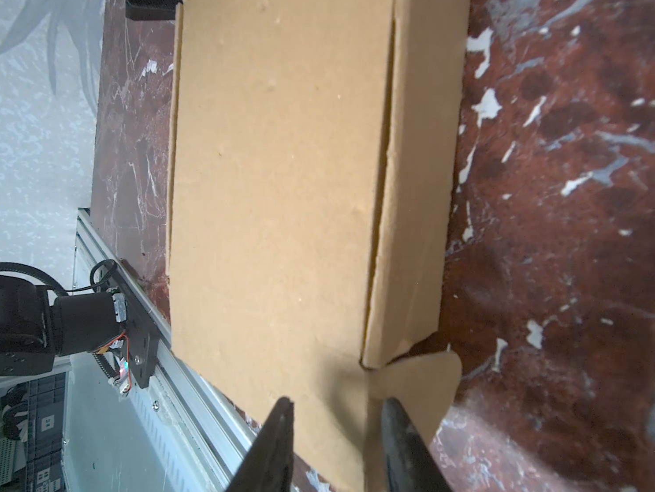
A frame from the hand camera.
Projected onto the approach axis, the distance from the fingertips to the box at 319,65 comes to 2 inches.
The vertical component of the box at 319,65's offset from the gripper axis, in the wrist image, is 4 inches up.
